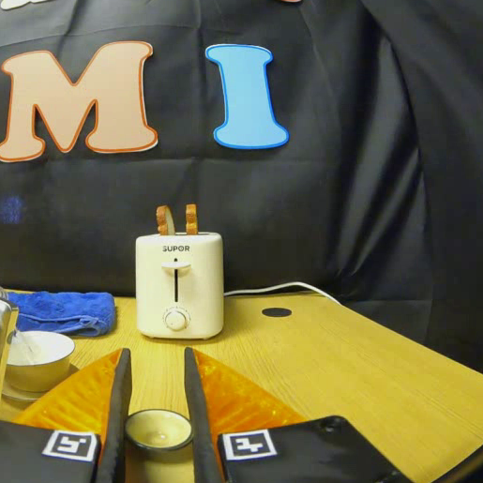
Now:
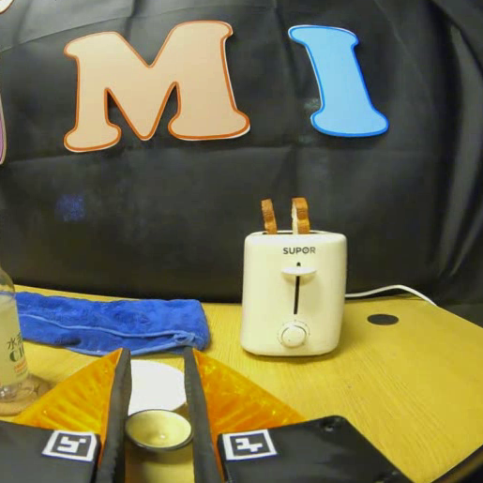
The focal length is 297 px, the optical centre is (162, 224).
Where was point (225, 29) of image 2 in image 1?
[146, 49]
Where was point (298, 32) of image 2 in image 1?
[215, 51]
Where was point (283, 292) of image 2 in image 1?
[165, 283]
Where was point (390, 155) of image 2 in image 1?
[288, 164]
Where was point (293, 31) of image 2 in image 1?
[210, 50]
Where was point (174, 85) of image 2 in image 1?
[94, 103]
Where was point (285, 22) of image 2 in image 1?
[205, 41]
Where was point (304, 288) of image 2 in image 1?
[182, 279]
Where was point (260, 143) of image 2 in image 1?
[166, 155]
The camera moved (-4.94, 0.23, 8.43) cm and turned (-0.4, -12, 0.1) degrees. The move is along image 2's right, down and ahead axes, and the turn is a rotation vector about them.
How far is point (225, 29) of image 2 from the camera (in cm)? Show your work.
Match in image 1: (146, 49)
Lens distortion: too large to triangulate
Estimated depth ≈ 50.7 cm
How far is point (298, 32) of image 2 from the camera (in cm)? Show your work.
Match in image 1: (215, 51)
Lens distortion: too large to triangulate
Estimated depth ≈ 47.2 cm
